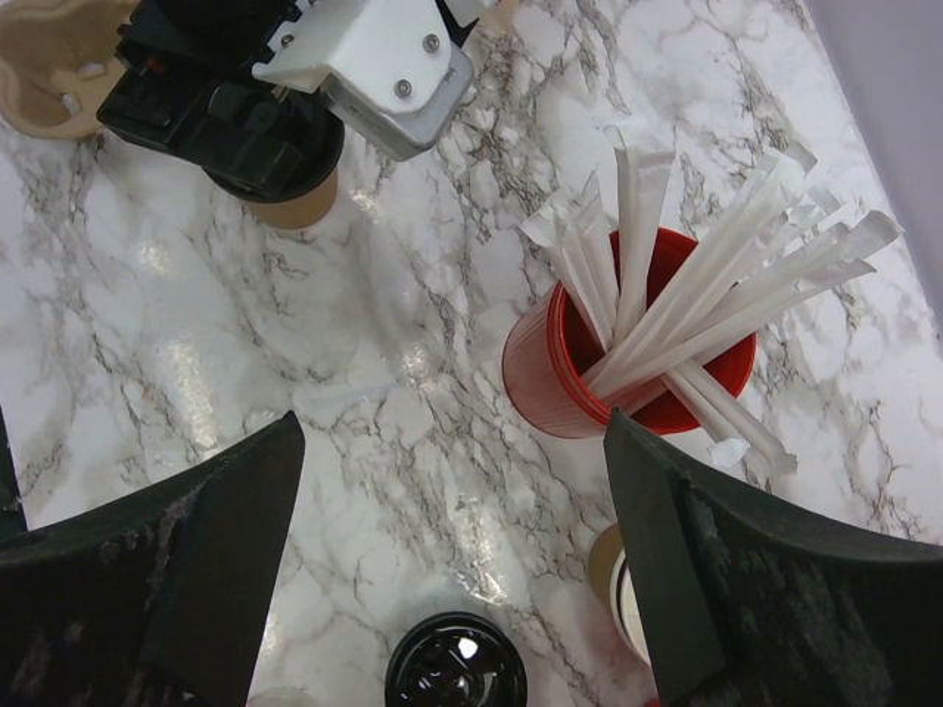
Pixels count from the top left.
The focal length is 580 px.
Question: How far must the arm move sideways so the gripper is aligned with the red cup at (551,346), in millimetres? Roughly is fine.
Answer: right: 46

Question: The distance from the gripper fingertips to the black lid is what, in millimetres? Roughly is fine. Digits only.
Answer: 277

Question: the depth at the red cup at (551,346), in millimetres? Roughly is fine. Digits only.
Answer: 296

